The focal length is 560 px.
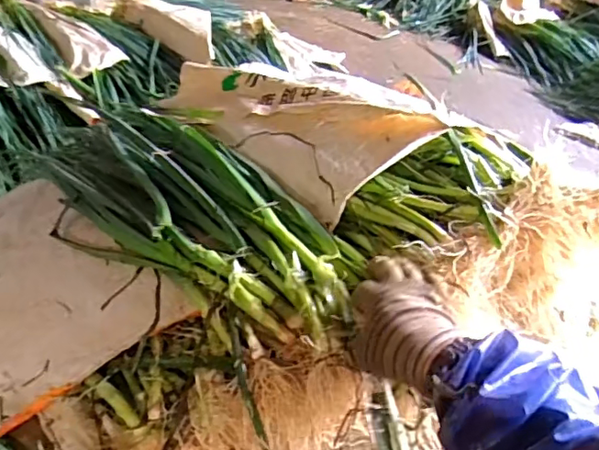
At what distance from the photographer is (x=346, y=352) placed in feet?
1.66

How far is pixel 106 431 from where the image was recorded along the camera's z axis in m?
0.58

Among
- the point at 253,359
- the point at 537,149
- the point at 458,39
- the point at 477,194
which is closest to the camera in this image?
the point at 253,359

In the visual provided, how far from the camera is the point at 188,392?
55.9 cm

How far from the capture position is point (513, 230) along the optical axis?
58.1 cm

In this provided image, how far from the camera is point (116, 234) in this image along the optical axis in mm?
729

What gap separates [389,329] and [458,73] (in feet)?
6.82

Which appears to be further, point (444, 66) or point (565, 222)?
point (444, 66)

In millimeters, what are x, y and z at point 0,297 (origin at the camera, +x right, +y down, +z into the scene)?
(-382, 92, 731)

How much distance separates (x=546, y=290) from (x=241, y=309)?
13.65 inches

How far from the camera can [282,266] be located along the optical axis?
0.59 meters

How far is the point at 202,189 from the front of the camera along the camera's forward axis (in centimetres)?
69.0

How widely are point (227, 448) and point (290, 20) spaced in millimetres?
2406

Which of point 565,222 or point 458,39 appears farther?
point 458,39

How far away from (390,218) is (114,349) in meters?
0.34

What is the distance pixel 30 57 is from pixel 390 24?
5.983 ft

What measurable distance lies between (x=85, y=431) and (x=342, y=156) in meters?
0.42

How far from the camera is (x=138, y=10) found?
1805 millimetres

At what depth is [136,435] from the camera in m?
0.54

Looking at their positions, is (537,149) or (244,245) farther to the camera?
(537,149)

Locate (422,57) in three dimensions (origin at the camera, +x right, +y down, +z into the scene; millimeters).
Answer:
(537, -732, 2407)

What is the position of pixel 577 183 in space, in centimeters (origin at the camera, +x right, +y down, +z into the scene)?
(89.9, -13.5, 175.6)

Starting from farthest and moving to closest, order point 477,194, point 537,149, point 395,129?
1. point 537,149
2. point 395,129
3. point 477,194
